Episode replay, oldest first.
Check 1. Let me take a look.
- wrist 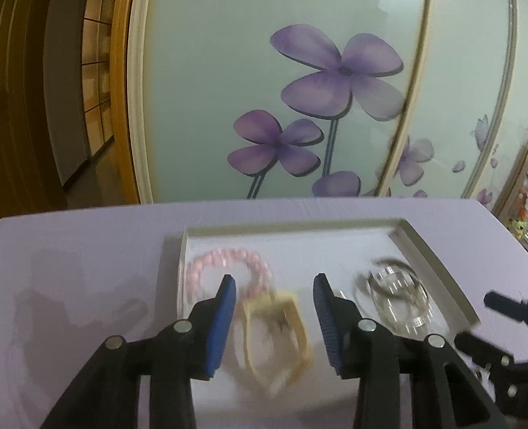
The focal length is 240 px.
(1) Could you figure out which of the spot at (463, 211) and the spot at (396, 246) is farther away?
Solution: The spot at (463, 211).
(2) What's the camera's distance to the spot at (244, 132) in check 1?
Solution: 0.615 meters.
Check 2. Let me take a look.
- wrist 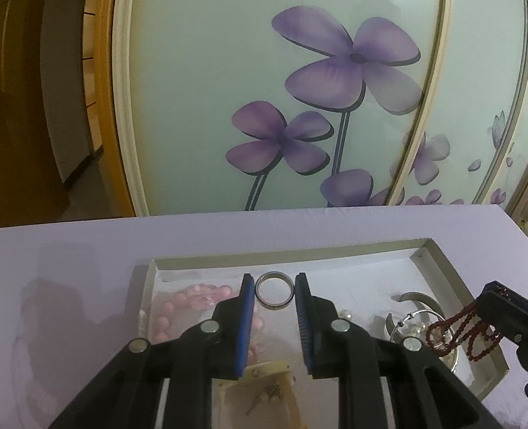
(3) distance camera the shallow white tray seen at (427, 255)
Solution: 0.230 meters.
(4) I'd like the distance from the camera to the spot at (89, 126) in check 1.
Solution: 1.871 meters.
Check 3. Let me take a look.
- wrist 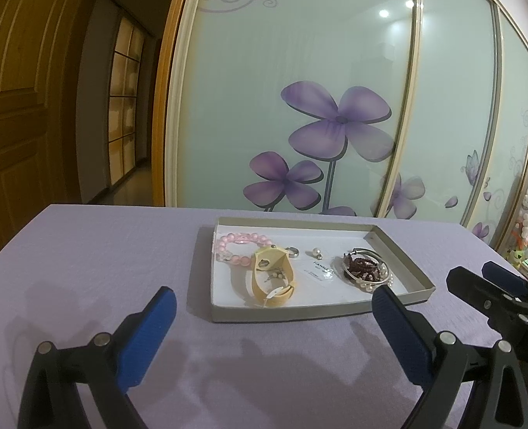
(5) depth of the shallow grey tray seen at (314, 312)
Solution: 0.231 meters.
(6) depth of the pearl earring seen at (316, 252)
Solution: 0.351 meters.
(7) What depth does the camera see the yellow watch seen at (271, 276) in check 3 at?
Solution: 0.299 meters.
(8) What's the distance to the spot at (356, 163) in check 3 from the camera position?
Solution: 0.822 meters.
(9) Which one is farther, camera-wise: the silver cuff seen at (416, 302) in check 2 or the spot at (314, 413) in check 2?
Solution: The silver cuff seen at (416, 302) in check 2.
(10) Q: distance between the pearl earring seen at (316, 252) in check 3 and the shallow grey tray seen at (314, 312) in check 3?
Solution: 0.131 meters.
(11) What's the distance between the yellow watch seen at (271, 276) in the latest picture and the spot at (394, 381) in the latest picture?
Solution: 0.196 meters.
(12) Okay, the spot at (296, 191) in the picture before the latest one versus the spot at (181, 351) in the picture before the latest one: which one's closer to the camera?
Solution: The spot at (181, 351) in the picture before the latest one.
